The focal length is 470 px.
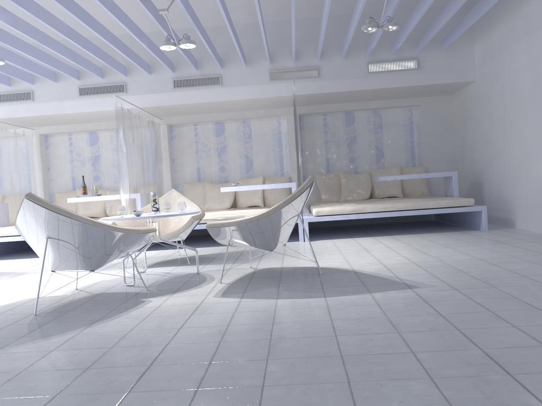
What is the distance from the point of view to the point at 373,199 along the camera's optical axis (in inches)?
288

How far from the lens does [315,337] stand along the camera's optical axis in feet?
6.89

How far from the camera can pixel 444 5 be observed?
258 inches

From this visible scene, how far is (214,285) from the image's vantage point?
11.3 feet

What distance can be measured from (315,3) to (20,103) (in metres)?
4.50

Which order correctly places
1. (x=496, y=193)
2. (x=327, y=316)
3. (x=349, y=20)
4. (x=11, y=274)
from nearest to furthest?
(x=327, y=316) < (x=11, y=274) < (x=496, y=193) < (x=349, y=20)

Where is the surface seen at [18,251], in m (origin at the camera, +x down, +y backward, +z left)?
(0.74, -7.05, 3.79)

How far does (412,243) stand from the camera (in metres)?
4.93

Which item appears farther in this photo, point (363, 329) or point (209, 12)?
point (209, 12)

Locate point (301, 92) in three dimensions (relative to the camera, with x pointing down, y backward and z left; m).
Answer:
(-1.59, -6.71, -0.44)

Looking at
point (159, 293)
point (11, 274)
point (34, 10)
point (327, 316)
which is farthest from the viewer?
point (11, 274)

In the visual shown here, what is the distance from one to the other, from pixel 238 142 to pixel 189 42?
3.21 m

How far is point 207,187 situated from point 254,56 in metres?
2.23

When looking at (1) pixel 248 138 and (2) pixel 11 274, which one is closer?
(2) pixel 11 274

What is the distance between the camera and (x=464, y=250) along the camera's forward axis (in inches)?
167

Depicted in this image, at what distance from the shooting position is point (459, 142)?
293 inches

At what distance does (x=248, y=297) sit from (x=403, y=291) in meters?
0.95

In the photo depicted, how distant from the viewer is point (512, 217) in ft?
19.0

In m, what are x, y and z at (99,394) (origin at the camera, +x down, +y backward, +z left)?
(0.67, -1.64, 0.60)

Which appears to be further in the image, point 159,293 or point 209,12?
point 209,12

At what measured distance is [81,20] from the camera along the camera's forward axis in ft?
15.2

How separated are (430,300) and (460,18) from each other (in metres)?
5.36

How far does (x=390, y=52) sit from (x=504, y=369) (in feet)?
19.0
